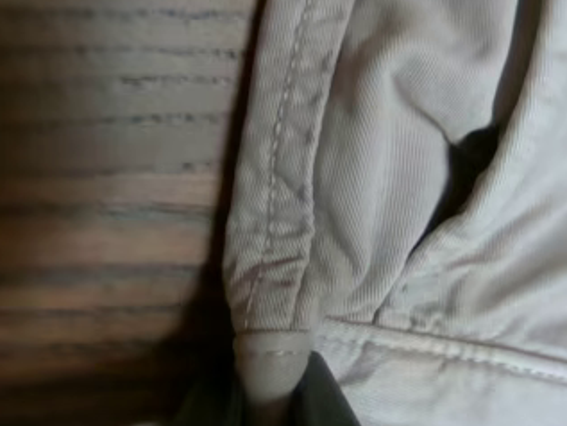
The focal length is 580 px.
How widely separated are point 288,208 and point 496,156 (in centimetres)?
4.8

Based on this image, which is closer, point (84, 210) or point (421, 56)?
point (84, 210)

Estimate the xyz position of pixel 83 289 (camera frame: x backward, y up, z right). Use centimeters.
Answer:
(-8.9, -1.2, -3.1)

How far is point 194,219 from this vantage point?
0.10 metres

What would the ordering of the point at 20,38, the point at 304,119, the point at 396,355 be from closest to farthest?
the point at 20,38 < the point at 304,119 < the point at 396,355

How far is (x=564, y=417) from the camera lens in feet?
0.48

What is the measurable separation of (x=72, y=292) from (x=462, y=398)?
87 millimetres

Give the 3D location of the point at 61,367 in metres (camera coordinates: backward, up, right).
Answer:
(-0.090, -0.024, -0.034)

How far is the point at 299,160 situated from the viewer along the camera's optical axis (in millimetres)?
101

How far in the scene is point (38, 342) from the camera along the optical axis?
8.8 centimetres

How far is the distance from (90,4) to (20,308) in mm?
46

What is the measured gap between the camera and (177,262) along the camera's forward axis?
0.10 m

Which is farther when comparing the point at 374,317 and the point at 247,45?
the point at 374,317

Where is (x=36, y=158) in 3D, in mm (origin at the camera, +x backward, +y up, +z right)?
(-83, 8, -36)

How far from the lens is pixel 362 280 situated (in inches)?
4.47

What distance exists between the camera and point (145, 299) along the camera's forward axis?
9.4 cm

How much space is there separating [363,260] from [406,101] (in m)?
0.03

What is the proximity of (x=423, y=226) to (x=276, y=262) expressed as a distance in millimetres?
34

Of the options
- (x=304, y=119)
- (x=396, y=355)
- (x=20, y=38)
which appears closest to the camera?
(x=20, y=38)

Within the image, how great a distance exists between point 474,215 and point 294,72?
0.05 meters

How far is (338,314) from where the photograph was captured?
0.369 ft

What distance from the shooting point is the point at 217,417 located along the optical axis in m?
0.07
